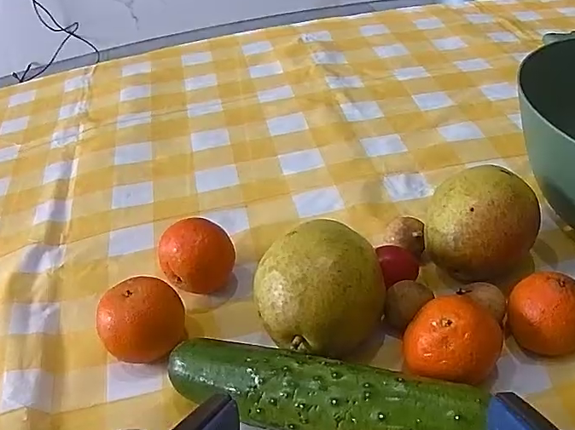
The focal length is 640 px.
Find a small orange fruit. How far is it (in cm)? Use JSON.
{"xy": [455, 341], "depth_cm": 28.6}
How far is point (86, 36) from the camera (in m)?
1.65
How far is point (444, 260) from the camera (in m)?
0.34
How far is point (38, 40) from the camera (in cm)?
159.8
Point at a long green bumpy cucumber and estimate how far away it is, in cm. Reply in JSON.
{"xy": [284, 392], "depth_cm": 26.8}
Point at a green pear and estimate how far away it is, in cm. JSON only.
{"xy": [317, 283], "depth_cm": 29.0}
